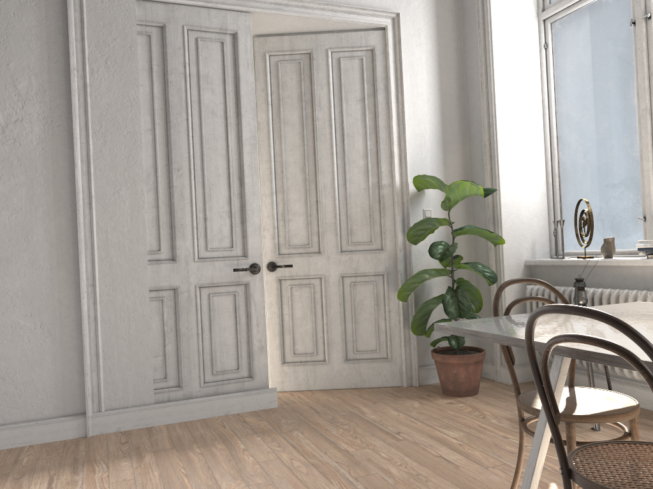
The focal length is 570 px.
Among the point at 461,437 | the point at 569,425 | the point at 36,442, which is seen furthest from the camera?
the point at 36,442

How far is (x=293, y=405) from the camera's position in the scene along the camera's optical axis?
4.03 meters

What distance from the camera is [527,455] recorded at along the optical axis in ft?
9.37

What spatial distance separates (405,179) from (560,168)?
1225 millimetres

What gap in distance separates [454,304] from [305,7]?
2421 millimetres

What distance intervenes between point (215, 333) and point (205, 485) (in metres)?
1.36

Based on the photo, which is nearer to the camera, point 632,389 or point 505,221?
point 632,389

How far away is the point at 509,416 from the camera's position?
351 centimetres

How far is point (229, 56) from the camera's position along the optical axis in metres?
3.99

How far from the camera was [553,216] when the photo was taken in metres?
4.49

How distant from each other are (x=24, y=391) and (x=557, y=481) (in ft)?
9.87

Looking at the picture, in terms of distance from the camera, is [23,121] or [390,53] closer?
[23,121]

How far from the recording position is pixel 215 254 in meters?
3.92

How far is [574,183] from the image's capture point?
4309mm

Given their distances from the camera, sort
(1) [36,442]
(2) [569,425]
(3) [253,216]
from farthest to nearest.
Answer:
(3) [253,216] → (1) [36,442] → (2) [569,425]

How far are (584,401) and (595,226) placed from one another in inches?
90.9

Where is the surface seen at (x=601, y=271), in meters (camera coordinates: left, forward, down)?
(-1.86, 3.83, 0.15)

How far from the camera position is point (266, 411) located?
3912 millimetres

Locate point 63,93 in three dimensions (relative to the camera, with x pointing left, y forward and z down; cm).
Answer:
(165, 355, -98)

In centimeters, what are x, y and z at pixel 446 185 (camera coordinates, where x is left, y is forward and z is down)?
(-88, 416, -47)

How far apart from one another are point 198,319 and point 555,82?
3.27 meters

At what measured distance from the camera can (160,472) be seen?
287 centimetres

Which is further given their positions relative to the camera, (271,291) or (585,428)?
(271,291)
